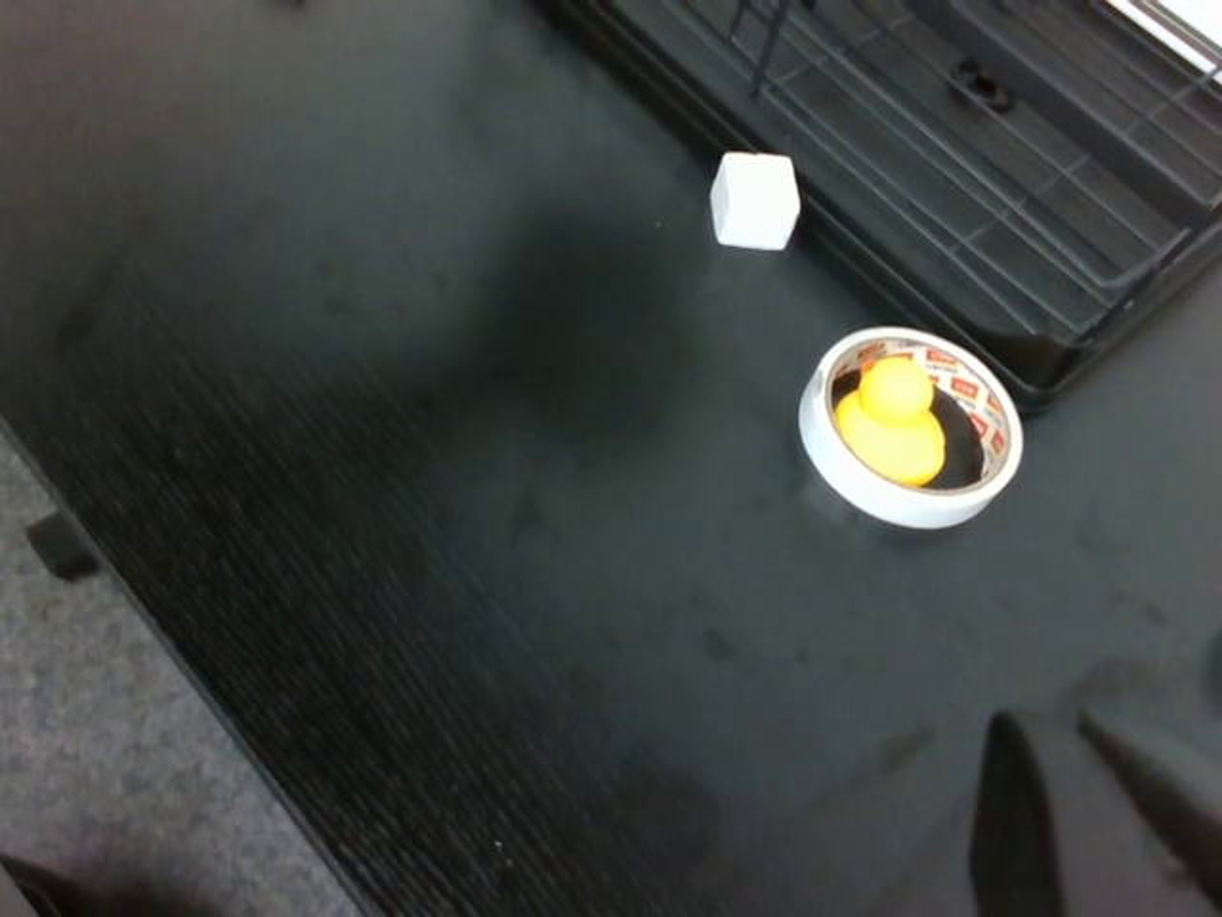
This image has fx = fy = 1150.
Question: Compute the depth of the white cube at (x=755, y=201) in camera coordinates. Reply in plain English.
Answer: The camera is 0.551 m from the white cube at (x=755, y=201).

Question: Quick check: width of the white cube at (x=755, y=201)? Reply in plain English.
Answer: Around 0.045 m across.

Question: Please give distance of the yellow duck at (x=890, y=423) from the tape roll at (x=877, y=493). Reply in plain English.
Answer: About 0.031 m apart.

